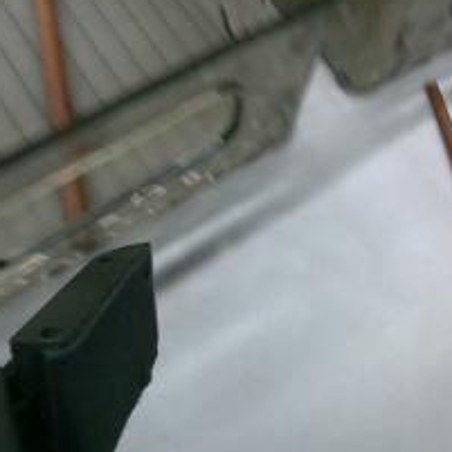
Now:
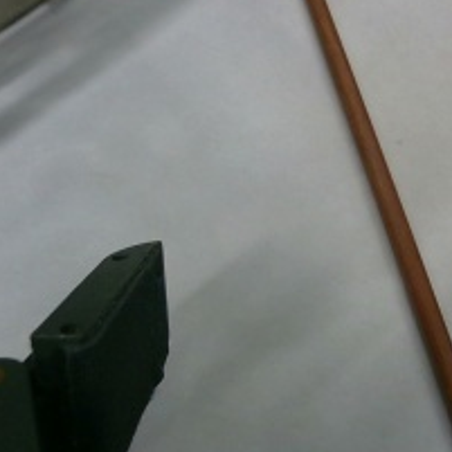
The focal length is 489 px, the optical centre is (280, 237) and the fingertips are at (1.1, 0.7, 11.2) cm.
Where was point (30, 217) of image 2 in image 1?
[252, 304]
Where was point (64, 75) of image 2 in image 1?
[281, 200]
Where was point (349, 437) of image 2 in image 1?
out of view
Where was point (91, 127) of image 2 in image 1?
[299, 240]
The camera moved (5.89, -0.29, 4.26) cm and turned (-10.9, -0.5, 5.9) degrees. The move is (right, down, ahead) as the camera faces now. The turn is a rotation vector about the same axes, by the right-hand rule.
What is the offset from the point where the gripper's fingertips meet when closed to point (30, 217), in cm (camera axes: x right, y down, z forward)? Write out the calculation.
Match in image 1: (252, 304)
Lens distortion: small
Without the rotation = (252, 304) rotated by (10.9, 0.5, -5.9) degrees = (259, 213)
Parallax in x = 259 - 30 = 229 px
Pixels from centre = 259 - 280 = -21 px
Depth = (focal length * move right - pixels from centre * move ahead) / parallax = (489 * 5.89 - (-21) * 4.26) / 229 = (2880.21 - (-89.46)) / 229 = 2969.67 / 229 = 13.0 cm
Right of the camera = (x - centre x) * depth / focal length = (30 - 280) * 13.0 / 489 = -6.6 cm
Down from the camera = (y - centre y) * depth / focal length = (217 - 237) * 13.0 / 489 = -0.5 cm
Offset = (right, down, depth) - fingertips = (-6.6, -0.5, 13.0) - (1.1, 0.7, 11.2) = (-7.7, -1.2, 1.8) cm
Between the fingers? no
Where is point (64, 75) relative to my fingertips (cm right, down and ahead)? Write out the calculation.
Match in image 1: (281, 200)
Lens distortion: small
Without the rotation = (281, 200) rotated by (10.9, 0.5, -5.9) degrees = (277, 104)
Parallax in x = 277 - 64 = 213 px
Pixels from centre = 277 - 280 = -3 px
Depth = (focal length * move right - pixels from centre * move ahead) / parallax = (489 * 5.89 - (-3) * 4.26) / 213 = (2880.21 - (-12.78)) / 213 = 2892.99 / 213 = 13.6 cm
Right of the camera = (x - centre x) * depth / focal length = (64 - 280) * 13.6 / 489 = -6.0 cm
Down from the camera = (y - centre y) * depth / focal length = (75 - 237) * 13.6 / 489 = -4.5 cm
Offset = (right, down, depth) - fingertips = (-6.0, -4.5, 13.6) - (1.1, 0.7, 11.2) = (-7.1, -5.2, 2.4) cm
Between the fingers? no
